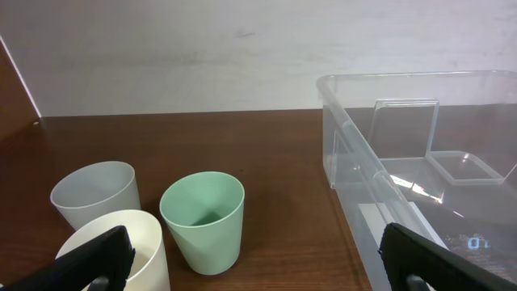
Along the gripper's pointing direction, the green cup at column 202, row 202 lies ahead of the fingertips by 0.16 m.
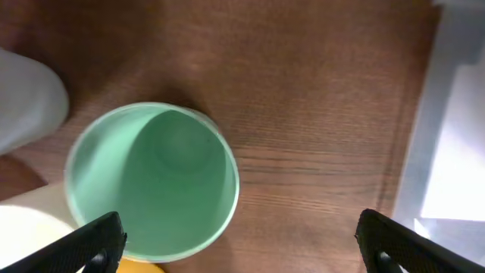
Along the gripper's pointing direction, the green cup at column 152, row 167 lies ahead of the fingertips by 0.08 m.
